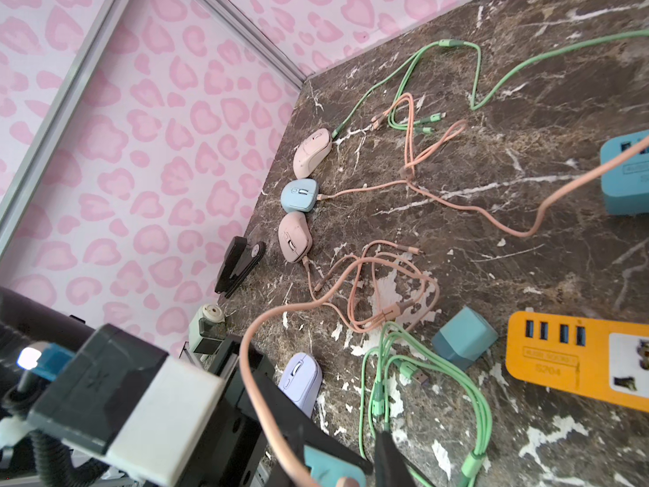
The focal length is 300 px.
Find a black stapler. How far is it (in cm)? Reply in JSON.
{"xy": [243, 256], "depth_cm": 65.6}
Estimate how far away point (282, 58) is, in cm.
78.9
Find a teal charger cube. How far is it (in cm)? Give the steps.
Position in the image: (468, 335)
Opposite edges: (444, 357), (484, 319)
Apparent size = sqrt((484 - 444)^2 + (357 - 319)^2) = 55 px
Actual size ≈ 4.7 cm
Distance from the camera = focal length * actual size / apparent size = 300 * 4.7 / 55 = 25.6 cm
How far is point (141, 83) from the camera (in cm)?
63.7
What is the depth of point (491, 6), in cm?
41.5
